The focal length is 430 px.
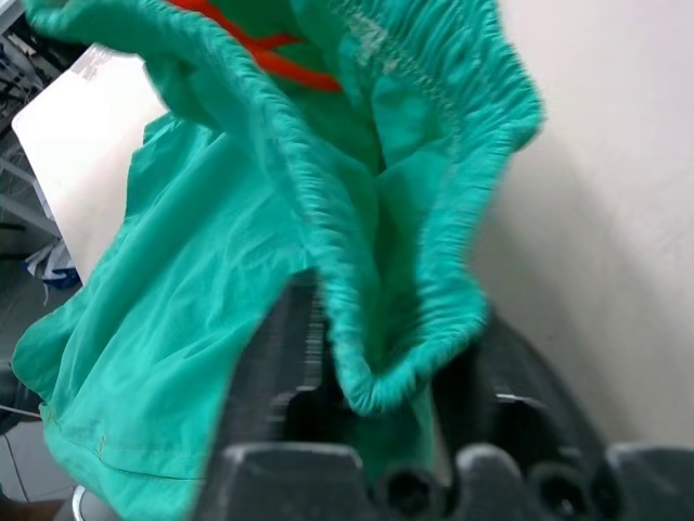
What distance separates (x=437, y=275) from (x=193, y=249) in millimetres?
157

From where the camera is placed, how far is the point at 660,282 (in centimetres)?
13.9

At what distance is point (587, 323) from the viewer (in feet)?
0.473

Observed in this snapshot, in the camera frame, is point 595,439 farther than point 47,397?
No

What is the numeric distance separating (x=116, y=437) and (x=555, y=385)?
15.1 cm

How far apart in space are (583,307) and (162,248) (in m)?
0.182

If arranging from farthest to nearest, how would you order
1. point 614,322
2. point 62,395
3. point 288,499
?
1. point 62,395
2. point 614,322
3. point 288,499

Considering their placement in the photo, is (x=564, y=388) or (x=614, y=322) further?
(x=614, y=322)

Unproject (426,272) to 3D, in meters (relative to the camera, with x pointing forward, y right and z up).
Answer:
(0.067, 0.013, -0.002)

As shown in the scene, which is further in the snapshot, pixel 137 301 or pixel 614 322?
pixel 137 301

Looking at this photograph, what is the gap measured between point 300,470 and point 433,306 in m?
0.030

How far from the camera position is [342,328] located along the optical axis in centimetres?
6.2

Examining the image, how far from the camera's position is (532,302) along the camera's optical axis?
156mm

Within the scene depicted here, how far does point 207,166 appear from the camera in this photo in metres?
0.209

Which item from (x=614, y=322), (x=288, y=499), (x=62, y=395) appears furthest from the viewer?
(x=62, y=395)

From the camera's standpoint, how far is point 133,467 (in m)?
0.141

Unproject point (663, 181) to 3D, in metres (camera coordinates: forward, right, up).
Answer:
(0.151, 0.113, 0.028)

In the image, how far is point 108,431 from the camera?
0.516 ft

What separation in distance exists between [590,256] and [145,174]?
247 mm

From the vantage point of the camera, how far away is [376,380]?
60 mm

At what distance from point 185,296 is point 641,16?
22.8 centimetres

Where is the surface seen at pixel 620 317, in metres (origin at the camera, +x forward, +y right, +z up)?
(0.140, 0.091, -0.019)

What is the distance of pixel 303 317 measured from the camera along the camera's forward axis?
0.215ft
